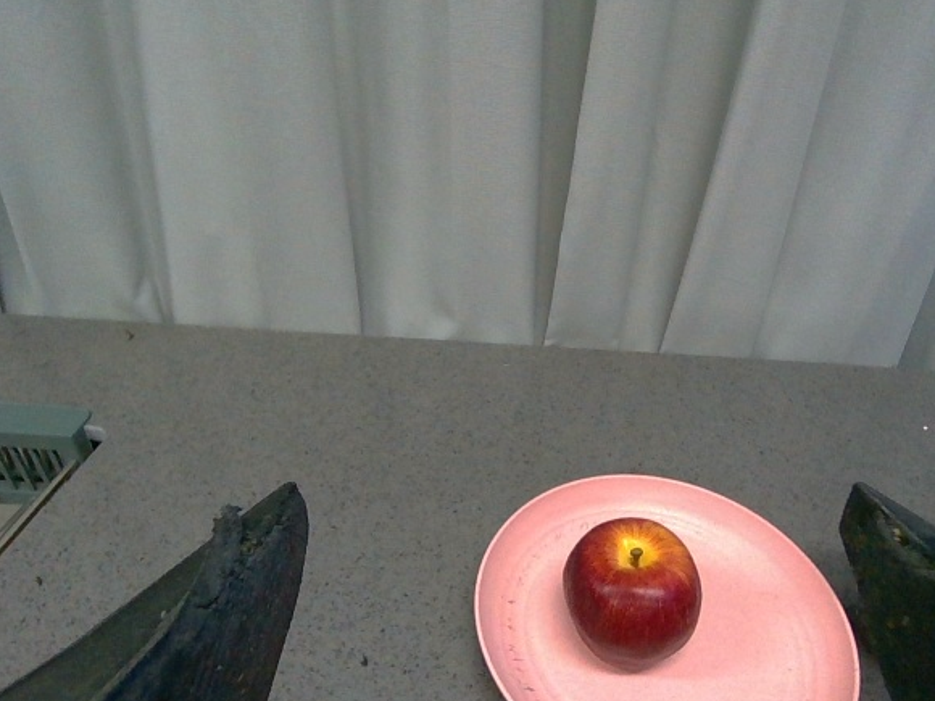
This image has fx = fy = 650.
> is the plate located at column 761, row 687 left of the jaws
no
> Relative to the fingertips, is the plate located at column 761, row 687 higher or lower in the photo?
lower
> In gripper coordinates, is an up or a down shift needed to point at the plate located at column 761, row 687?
down
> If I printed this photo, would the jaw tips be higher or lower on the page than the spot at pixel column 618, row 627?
higher
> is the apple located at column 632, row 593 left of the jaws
no
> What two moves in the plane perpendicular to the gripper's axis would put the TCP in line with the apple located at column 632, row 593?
right by 5.6 centimeters / down by 19.9 centimeters
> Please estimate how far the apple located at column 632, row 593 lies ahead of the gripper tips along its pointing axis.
16.2 centimeters
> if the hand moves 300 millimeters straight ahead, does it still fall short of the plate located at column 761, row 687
no
